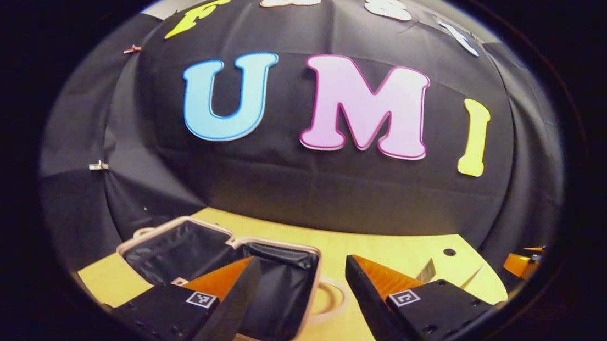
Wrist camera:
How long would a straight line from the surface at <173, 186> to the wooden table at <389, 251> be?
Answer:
33.6 inches
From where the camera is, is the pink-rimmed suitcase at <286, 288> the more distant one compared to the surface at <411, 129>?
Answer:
no
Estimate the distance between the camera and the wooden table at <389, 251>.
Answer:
17.8 inches
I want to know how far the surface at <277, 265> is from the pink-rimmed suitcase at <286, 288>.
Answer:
3.3 inches
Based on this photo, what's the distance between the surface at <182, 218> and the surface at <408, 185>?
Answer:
28.4 inches
